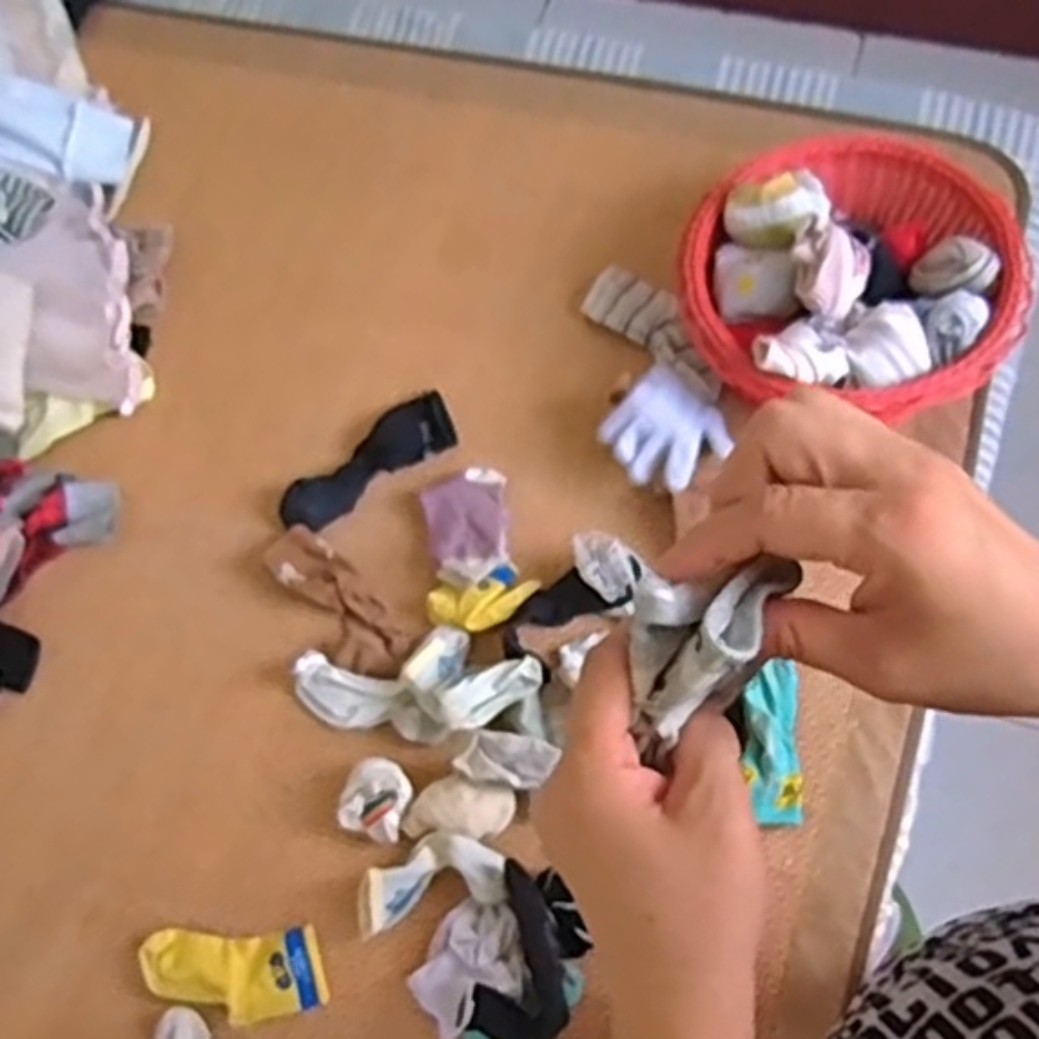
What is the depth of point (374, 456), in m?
0.98
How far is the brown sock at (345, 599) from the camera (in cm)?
95.2
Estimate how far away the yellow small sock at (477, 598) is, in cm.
93.4
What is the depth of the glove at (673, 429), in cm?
92.7
